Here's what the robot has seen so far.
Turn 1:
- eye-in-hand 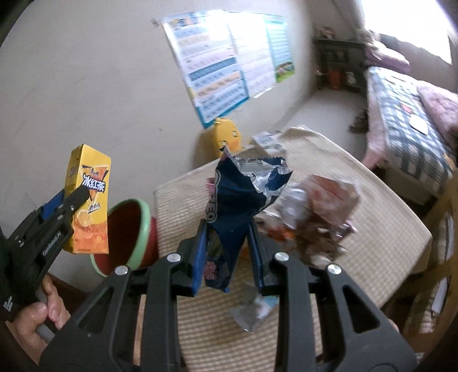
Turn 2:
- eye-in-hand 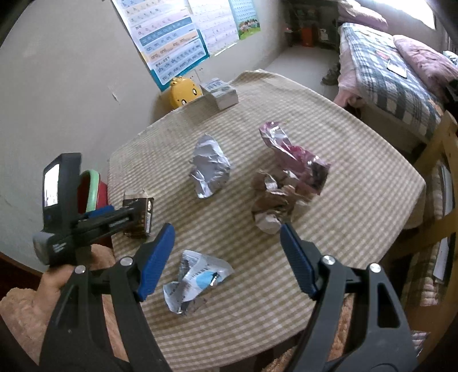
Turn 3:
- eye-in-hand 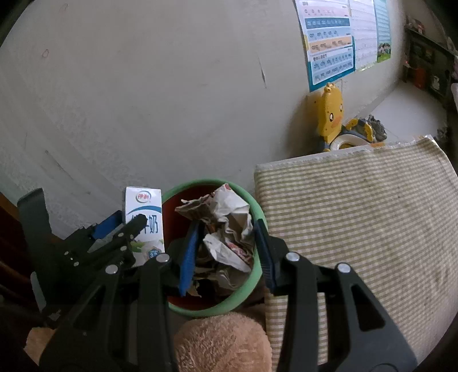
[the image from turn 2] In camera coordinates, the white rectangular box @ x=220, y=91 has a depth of 36.2 cm.
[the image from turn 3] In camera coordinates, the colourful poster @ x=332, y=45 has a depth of 43.4 cm.
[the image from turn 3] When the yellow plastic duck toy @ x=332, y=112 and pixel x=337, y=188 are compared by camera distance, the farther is the yellow plastic duck toy @ x=332, y=112.
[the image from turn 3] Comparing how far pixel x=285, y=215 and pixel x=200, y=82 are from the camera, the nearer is pixel x=285, y=215.
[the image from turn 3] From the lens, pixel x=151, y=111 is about 35.4 cm away.
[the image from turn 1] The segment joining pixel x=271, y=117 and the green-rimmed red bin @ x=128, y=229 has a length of 117.5 cm.
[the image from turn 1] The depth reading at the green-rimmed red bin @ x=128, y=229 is 48.9 cm.
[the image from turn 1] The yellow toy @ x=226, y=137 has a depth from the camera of 84.2 cm.
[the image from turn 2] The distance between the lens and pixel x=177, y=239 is 24.1 cm.
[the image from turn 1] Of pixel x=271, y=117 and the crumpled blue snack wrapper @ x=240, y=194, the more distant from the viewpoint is pixel x=271, y=117.
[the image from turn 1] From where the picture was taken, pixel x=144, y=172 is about 66.1 cm away.
